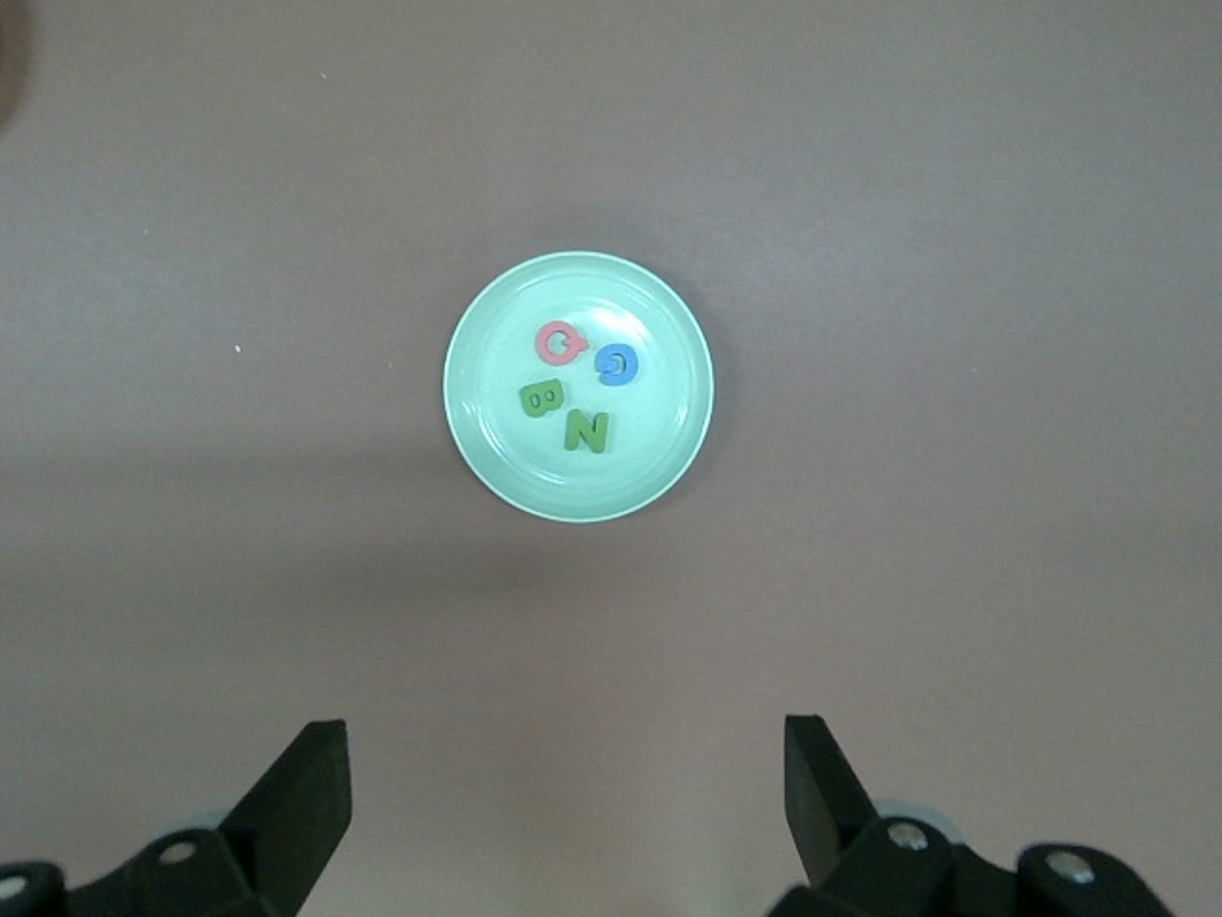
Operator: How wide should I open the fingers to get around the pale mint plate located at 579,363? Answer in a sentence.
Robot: Measured across, the pale mint plate located at 579,363 comes to 19.8cm.
